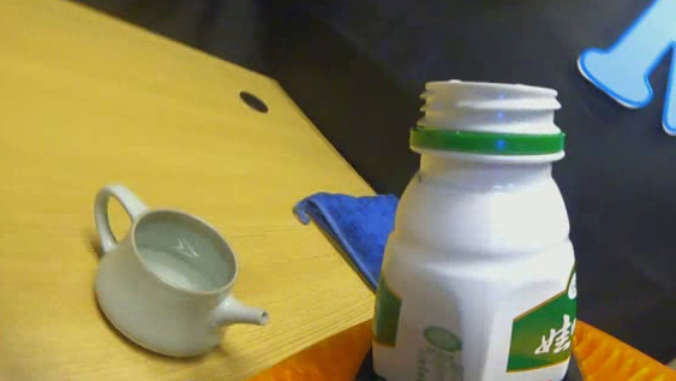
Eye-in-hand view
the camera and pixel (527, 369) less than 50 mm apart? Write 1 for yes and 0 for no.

0

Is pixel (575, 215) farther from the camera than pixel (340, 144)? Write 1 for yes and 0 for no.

0

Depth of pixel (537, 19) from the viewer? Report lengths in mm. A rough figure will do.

436

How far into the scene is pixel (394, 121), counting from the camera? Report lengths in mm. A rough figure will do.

576

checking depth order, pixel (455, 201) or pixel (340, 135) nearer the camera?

pixel (455, 201)

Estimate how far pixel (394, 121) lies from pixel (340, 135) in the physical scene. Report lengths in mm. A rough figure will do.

107

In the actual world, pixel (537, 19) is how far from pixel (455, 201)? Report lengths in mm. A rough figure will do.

512

